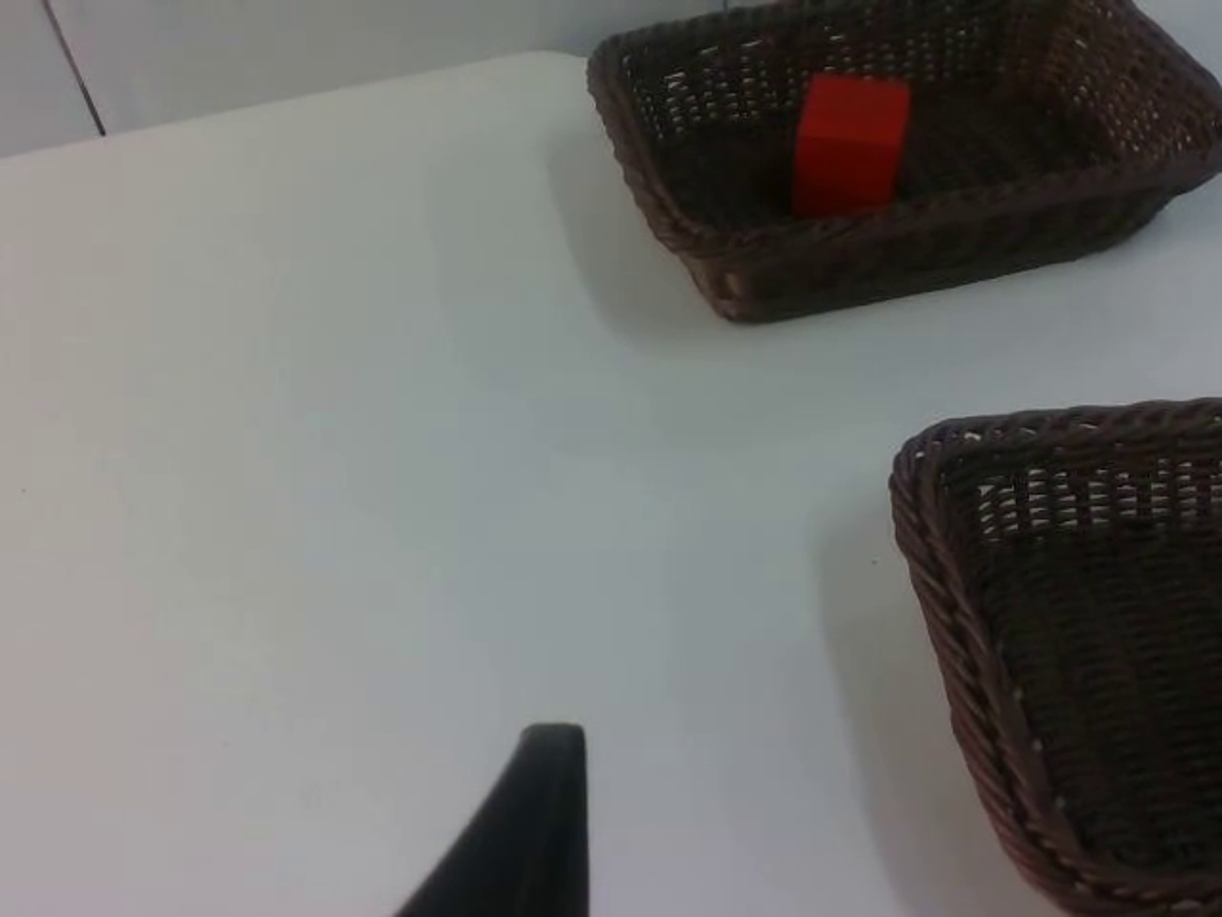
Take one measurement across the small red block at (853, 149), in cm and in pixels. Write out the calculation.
True size ≈ 5.0 cm
Endpoints: (797, 141), (901, 156)
Apparent size = √((901 - 797)² + (156 - 141)²) = 105 px
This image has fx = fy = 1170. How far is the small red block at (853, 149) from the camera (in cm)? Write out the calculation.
Distance = focal length · true size / apparent size = 1170 · 5.0 / 105 = 55.7 cm
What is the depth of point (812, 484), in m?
0.51
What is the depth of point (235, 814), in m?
0.42
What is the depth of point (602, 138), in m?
0.69
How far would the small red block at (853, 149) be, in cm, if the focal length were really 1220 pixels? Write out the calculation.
Distance = focal length · true size / apparent size = 1220 · 5.0 / 105 = 58.1 cm
